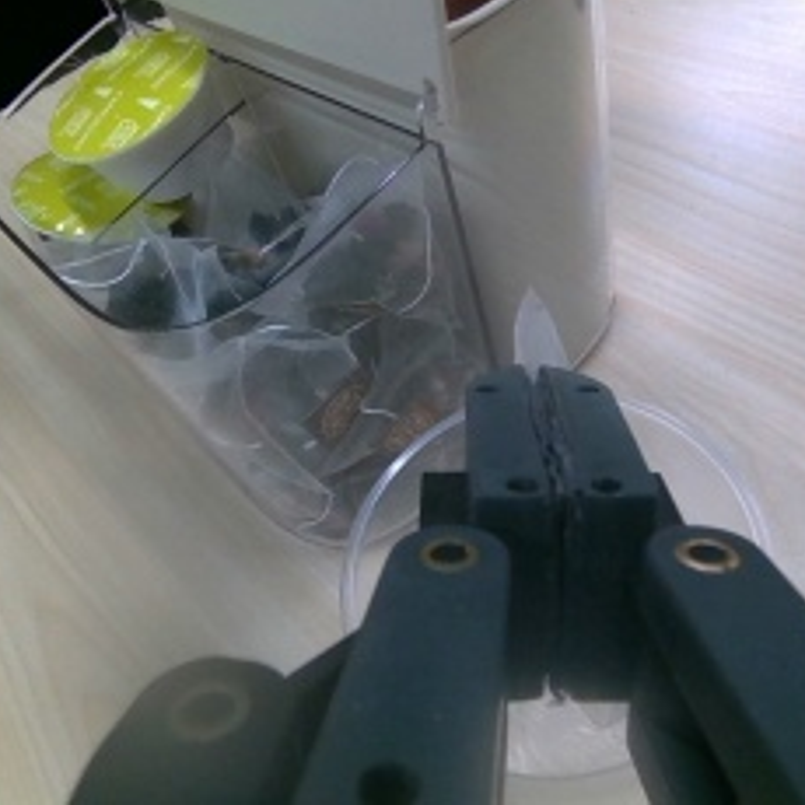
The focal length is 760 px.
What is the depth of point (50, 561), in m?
0.26
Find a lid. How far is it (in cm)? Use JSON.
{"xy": [138, 82], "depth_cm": 21.8}
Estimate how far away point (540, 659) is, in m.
0.08
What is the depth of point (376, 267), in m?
0.18
